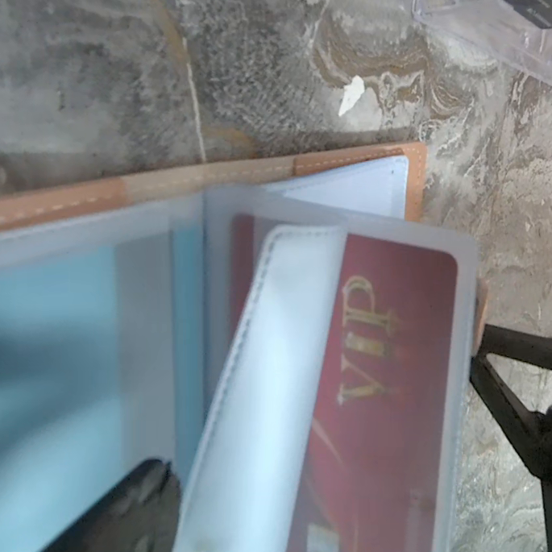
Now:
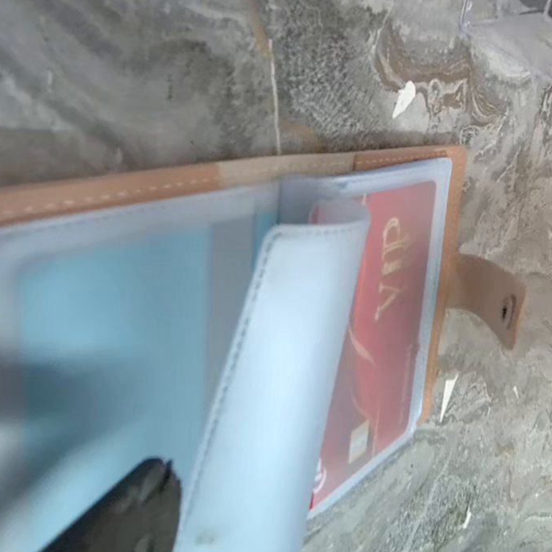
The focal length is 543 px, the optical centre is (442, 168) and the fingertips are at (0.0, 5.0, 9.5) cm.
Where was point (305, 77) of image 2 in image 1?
[229, 78]
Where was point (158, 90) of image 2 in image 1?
[46, 100]
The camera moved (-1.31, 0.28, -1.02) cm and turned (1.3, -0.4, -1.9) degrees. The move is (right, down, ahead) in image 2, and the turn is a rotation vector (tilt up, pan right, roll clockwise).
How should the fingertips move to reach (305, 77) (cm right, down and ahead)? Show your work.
Match in image 1: (229, 78)
Lens distortion: small
With the camera's turn undone = (229, 78) rotated by (-1.3, 0.4, 1.9) degrees = (237, 84)
Disparity in x = 237 - 305 = -68 px
Pixels from centre = 237 - 442 = -205 px
Depth = (focal length * move right - pixels from centre * move ahead) / disparity = (543 * (-1.31) - (-205) * (-1.02)) / (-68) = (-711.33 - 209.1) / (-68) = -920.43 / (-68) = 13.5 cm
Right of the camera ~ -3.4 cm
Down from the camera ~ -2.1 cm
From the fingertips = (right, down, depth) - fingertips = (-3.4, -2.1, 13.5) - (0.0, 5.0, 9.5) = (-3.4, -7.1, 4.0) cm
Would closing now pinch that exact spot? no
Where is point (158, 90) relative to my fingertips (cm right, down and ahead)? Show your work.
Match in image 1: (46, 100)
Lens distortion: small
With the camera's turn undone = (46, 100) rotated by (-1.3, 0.4, 1.9) degrees = (55, 100)
Disparity in x = 55 - 158 = -103 px
Pixels from centre = 55 - 442 = -387 px
Depth = (focal length * move right - pixels from centre * move ahead) / disparity = (543 * (-1.31) - (-387) * (-1.02)) / (-103) = (-711.33 - 394.74) / (-103) = -1106.07 / (-103) = 10.7 cm
Right of the camera = (x - centre x) * depth / focal length = (158 - 442) * 10.7 / 543 = -5.6 cm
Down from the camera = (y - centre y) * depth / focal length = (90 - 168) * 10.7 / 543 = -1.5 cm
From the fingertips = (right, down, depth) - fingertips = (-5.6, -1.5, 10.7) - (0.0, 5.0, 9.5) = (-5.6, -6.5, 1.2) cm
Would closing now pinch that exact spot? no
